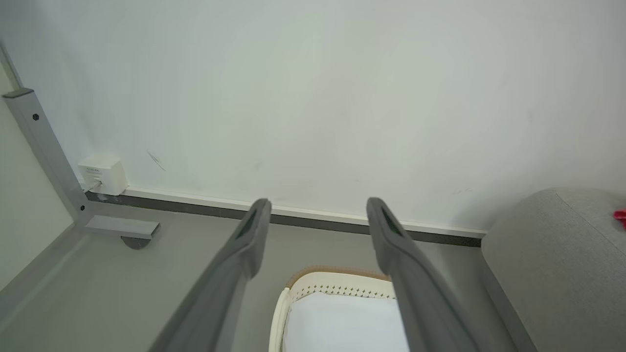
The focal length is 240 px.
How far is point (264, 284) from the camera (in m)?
0.592
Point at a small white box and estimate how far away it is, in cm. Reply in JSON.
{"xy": [102, 174], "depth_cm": 61.2}
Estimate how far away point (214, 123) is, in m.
0.572
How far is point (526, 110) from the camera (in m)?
0.529
